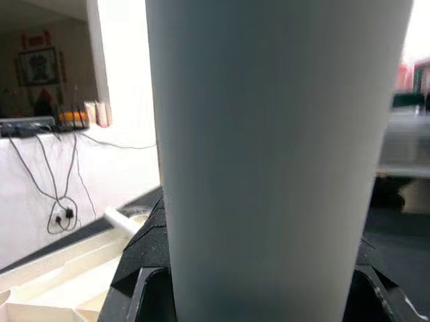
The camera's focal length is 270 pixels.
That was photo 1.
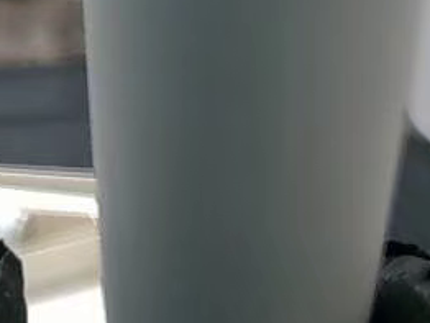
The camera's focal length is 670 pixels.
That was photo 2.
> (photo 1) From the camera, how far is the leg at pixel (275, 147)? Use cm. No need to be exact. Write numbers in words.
five centimetres
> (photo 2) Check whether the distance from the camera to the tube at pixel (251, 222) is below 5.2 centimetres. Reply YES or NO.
NO
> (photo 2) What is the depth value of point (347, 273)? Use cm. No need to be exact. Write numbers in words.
seven centimetres
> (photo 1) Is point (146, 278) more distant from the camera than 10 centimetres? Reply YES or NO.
NO
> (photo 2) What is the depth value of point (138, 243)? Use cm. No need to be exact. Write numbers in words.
seven centimetres
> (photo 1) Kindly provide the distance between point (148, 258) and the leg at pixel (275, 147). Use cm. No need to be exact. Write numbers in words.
four centimetres
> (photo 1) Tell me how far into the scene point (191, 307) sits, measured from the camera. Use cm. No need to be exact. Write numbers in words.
six centimetres
